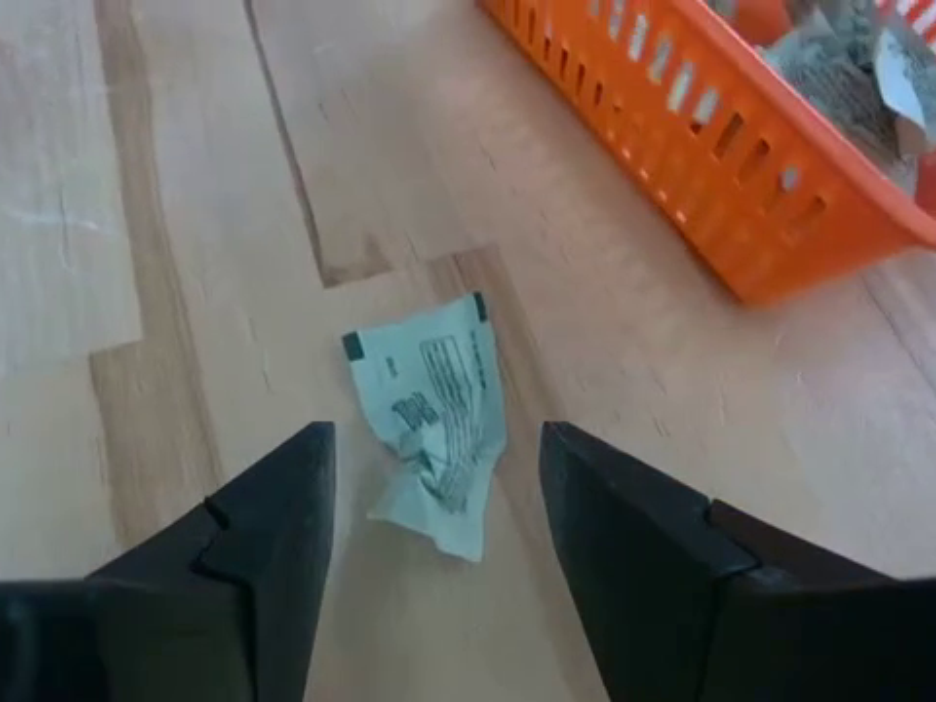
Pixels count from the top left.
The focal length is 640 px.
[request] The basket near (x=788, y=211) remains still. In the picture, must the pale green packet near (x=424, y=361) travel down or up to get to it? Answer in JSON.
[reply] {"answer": "up"}
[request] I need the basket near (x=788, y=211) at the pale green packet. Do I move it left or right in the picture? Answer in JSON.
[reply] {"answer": "left"}
